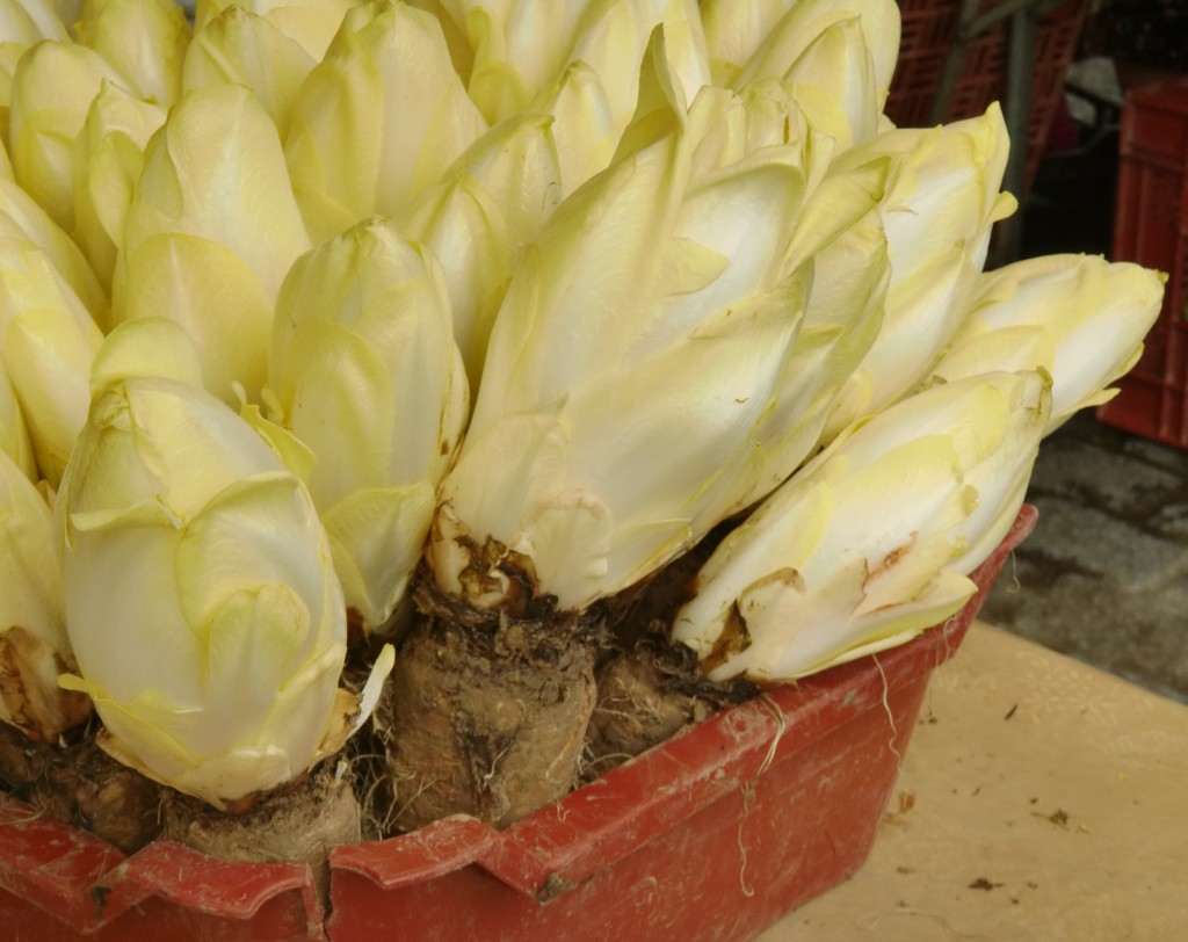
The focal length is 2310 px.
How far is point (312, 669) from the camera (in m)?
0.553
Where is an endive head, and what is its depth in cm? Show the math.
Location: (631, 368)
Edges: (502, 601), (726, 93)
Size in the image = √((726 − 502)² + (601 − 93)²) = 555 px
Physical size ≈ 13.9 cm
Distance = focal length × physical size / size in the image = 2310 × 13.9 / 555 = 57.9 cm
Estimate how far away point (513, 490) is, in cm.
58.6
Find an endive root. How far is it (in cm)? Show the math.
Location: (486, 712)
Edges: (398, 830), (562, 613)
Size in the image = √((562 − 398)² + (830 − 613)²) = 272 px
Physical size ≈ 7.4 cm
Distance = focal length × physical size / size in the image = 2310 × 7.4 / 272 = 62.8 cm
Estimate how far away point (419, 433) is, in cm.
58.4
